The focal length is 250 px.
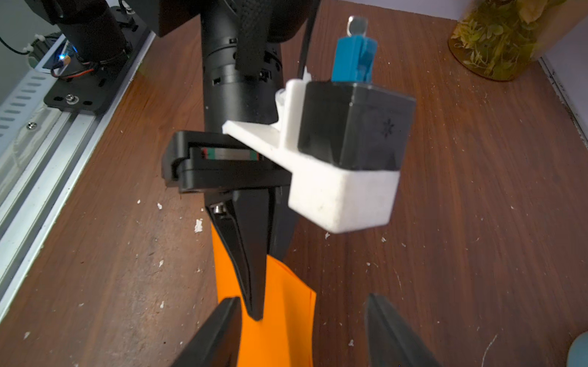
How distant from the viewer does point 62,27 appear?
304mm

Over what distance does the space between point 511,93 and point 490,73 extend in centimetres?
5.0

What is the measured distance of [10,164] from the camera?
29.1cm

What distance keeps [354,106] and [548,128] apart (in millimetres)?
536

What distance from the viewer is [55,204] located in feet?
0.93

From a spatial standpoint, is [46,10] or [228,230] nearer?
[228,230]

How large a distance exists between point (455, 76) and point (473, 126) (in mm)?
111

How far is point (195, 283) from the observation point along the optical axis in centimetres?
25.9

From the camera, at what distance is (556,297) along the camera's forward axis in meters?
0.29

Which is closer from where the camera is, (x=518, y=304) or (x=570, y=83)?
(x=518, y=304)

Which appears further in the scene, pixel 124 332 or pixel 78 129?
pixel 78 129

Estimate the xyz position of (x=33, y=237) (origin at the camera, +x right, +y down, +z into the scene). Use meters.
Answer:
(-0.275, 0.052, 0.265)

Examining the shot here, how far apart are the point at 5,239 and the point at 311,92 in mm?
360

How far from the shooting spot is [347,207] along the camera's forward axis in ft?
0.28

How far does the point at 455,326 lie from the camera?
0.879 feet

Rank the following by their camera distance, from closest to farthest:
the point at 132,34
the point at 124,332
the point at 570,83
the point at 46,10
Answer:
the point at 124,332
the point at 46,10
the point at 132,34
the point at 570,83

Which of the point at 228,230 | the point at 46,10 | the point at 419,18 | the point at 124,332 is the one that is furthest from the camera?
the point at 419,18

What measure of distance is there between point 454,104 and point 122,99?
0.52m

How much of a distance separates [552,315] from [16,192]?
0.61 m

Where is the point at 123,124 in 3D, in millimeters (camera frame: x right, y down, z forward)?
(-229, -75, 331)

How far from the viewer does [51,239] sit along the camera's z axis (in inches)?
10.33

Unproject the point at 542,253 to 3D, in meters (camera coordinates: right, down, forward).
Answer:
(0.308, 0.081, 0.315)

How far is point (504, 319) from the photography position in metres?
0.28
